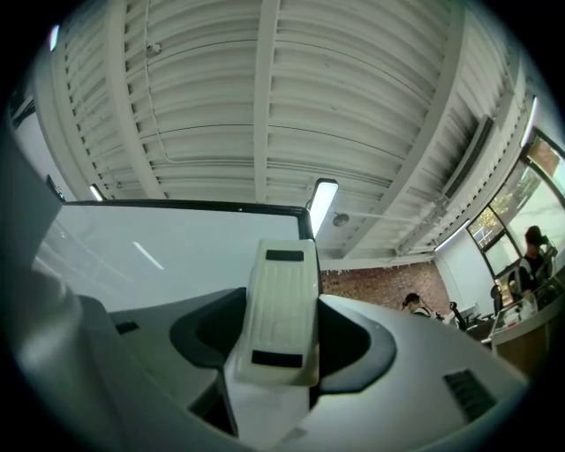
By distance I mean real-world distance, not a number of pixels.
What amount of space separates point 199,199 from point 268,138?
49.49 inches

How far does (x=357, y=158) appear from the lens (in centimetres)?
128.2

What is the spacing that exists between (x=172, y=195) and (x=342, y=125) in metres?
2.33

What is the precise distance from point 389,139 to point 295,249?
5.889 feet

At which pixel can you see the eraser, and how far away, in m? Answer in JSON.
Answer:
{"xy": [280, 309], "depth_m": 0.087}

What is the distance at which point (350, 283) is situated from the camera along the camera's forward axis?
2253 millimetres

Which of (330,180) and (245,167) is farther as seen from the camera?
(245,167)

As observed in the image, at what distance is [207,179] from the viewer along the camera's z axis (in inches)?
58.43

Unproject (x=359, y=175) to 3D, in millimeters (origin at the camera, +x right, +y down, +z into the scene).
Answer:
(976, -593, 1439)

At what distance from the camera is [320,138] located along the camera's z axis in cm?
114.8

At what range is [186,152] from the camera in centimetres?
120.2

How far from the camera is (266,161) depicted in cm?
116.4

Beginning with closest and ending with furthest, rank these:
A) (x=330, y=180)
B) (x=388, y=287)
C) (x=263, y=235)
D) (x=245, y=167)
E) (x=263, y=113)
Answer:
(x=263, y=235)
(x=263, y=113)
(x=330, y=180)
(x=245, y=167)
(x=388, y=287)

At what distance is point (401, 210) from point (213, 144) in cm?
290.6

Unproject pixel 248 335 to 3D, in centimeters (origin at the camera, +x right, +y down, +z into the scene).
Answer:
(-2.2, 7.9, 7.6)

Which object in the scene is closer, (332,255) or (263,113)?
(263,113)

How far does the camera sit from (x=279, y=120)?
3.389 feet

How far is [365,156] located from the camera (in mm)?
1257

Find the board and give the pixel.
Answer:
(150, 252)
